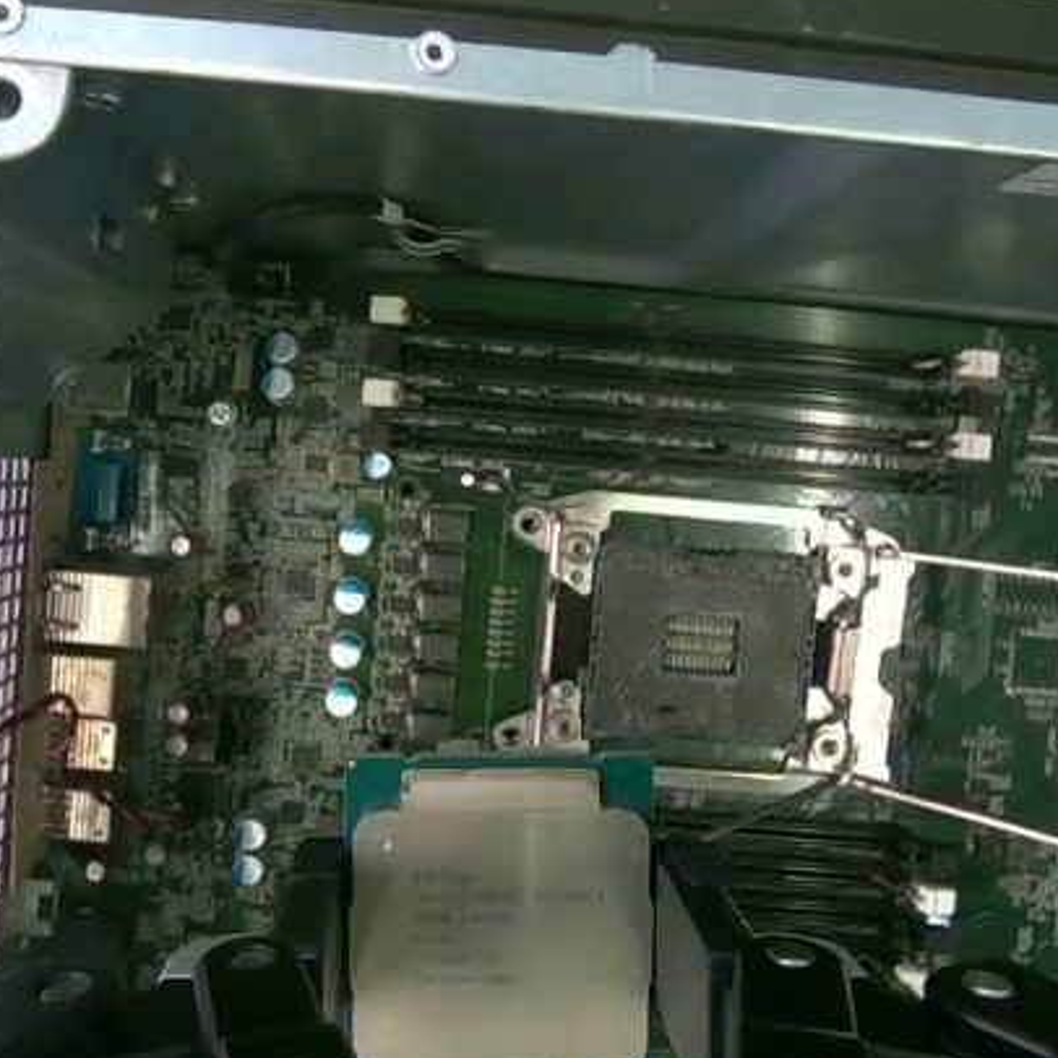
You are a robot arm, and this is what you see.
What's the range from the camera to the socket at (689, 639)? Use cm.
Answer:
27.0 centimetres
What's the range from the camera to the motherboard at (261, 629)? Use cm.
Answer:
27.1 centimetres
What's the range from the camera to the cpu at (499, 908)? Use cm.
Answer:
14.8 centimetres
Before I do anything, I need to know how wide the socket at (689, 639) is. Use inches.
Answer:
2.3 inches
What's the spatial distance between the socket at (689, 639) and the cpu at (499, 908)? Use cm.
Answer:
13.7 centimetres
